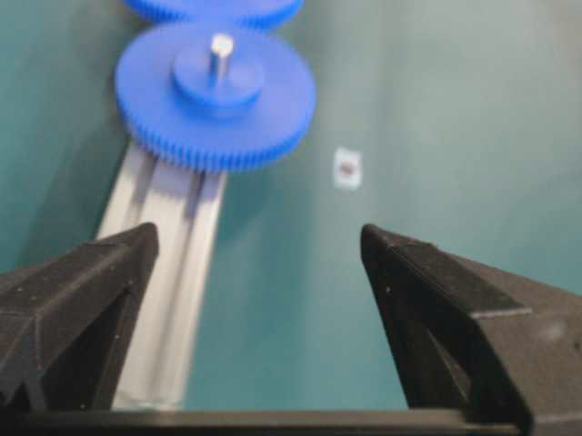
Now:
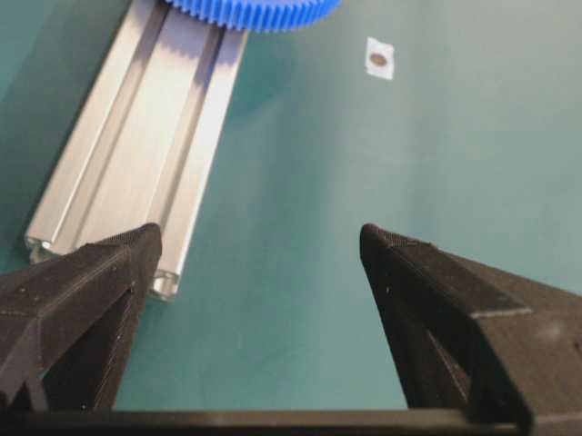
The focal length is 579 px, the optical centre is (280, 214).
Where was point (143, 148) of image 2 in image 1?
hidden
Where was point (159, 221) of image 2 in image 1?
[158, 355]
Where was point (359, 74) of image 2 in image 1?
[329, 185]
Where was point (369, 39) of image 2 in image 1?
[337, 153]
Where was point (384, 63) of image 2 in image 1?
[351, 172]
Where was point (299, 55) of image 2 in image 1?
[275, 175]
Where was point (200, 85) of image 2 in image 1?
[188, 221]
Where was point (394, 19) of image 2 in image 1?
[360, 126]
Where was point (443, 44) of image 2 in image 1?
[406, 143]
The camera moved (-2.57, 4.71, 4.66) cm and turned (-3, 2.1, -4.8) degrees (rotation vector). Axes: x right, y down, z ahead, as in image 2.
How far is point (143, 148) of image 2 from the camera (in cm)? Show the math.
Same point in image 1: hidden, so can't triangulate
Estimated depth ≈ 26.2 cm
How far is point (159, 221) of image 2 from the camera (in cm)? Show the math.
Same point in image 1: (158, 355)
Lens distortion: small
Corrected for the turn = (158, 355) rotated by (3, -2.1, 4.8) degrees = (127, 313)
Disparity in y = 313 - 221 = 92 px
Pixels from centre = 313 - 214 = 99 px
Depth = (focal length × move down - pixels from centre × move ahead) / disparity = (579 × 4.71 - 99 × 4.66) / 92 = (2727.09 - 461.34) / 92 = 2265.75 / 92 = 24.6 cm
